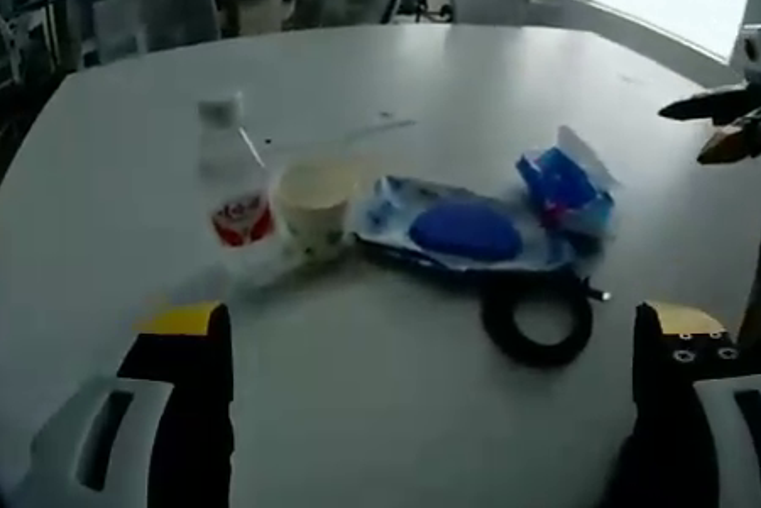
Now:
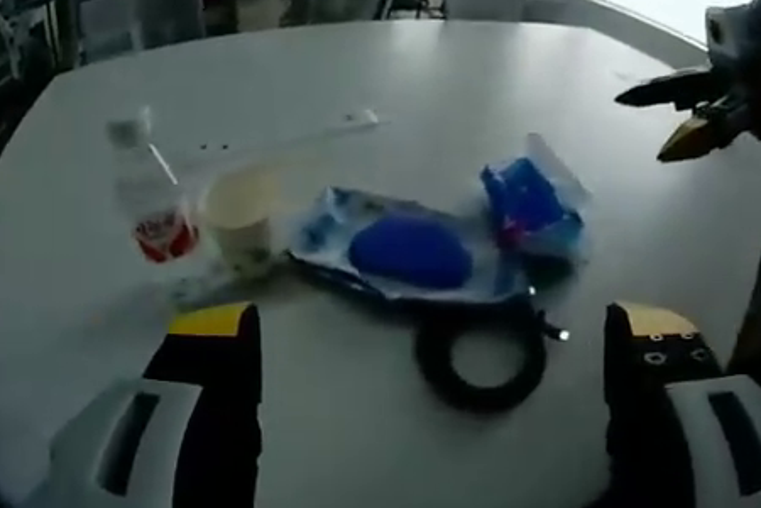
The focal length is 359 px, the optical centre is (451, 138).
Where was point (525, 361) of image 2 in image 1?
[573, 325]
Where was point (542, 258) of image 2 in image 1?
[579, 235]
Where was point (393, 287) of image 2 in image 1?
[457, 261]
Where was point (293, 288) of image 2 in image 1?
[361, 268]
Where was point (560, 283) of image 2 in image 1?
[592, 257]
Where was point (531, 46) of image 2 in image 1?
[541, 49]
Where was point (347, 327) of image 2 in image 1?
[418, 300]
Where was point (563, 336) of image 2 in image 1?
[605, 297]
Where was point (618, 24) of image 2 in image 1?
[615, 28]
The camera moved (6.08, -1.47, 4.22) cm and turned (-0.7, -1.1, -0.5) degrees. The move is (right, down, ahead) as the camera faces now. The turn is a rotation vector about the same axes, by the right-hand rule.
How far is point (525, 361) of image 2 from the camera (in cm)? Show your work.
Same point in image 1: (573, 325)
Lens distortion: too large to triangulate
Depth ~ 24.9 cm
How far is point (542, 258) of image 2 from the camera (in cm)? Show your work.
Same point in image 1: (579, 235)
Lens distortion: too large to triangulate
Depth ~ 34.6 cm
